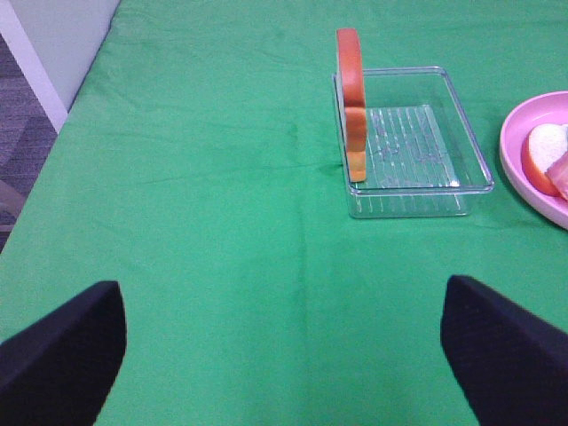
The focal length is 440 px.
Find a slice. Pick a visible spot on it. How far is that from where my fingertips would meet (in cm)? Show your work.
Where the fingertips would meet: at (281, 308), depth ≈ 12.1 cm
Slice: at (350, 62), depth ≈ 39.8 cm
Ahead = object depth − fingertip depth = 39.8 − 12.1 = 27.7 cm
Right of the fingertips ≈ 6.2 cm
Down from the fingertips ≈ -15.0 cm
Straight-line distance = √(ahead² + right² + down²) = √(27.7² + 6.2² + (-15.0)²) = 32.1 cm
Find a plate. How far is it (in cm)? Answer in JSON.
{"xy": [548, 106], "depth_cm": 51.1}
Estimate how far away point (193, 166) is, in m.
0.50
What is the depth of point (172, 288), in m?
0.40
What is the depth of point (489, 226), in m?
0.43
